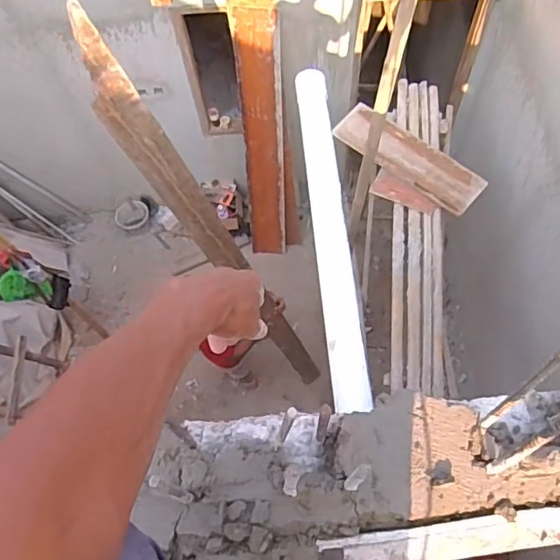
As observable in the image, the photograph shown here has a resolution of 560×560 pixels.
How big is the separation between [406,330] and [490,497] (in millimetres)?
2034

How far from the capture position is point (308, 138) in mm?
1267

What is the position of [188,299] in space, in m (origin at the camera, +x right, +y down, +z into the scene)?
(-0.072, 0.015, 0.438)

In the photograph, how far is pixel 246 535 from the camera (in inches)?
24.51

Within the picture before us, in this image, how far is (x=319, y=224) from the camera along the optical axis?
47.40 inches

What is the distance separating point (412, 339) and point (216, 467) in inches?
81.52

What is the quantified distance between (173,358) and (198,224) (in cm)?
190.1

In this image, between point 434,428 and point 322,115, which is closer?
point 434,428

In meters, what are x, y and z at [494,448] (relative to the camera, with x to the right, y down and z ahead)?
(0.261, 0.204, 0.639)

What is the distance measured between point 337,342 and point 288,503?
18.47 inches

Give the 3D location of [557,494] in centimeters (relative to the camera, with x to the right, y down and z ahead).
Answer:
(32.7, 25.4, 61.6)

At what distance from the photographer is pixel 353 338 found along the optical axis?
106.3 centimetres

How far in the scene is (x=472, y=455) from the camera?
64.6 centimetres

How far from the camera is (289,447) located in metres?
0.709

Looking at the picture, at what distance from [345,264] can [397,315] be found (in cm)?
161.9

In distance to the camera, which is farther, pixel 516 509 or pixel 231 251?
pixel 231 251

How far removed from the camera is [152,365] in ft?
1.165

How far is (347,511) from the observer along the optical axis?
0.630 metres

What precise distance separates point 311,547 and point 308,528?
0.021 meters

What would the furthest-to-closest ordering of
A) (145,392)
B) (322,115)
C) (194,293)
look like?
(322,115) → (194,293) → (145,392)

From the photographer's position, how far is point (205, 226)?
228.4 centimetres

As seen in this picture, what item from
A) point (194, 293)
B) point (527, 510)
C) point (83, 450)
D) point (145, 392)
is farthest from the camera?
point (527, 510)

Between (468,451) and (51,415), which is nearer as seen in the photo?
(51,415)
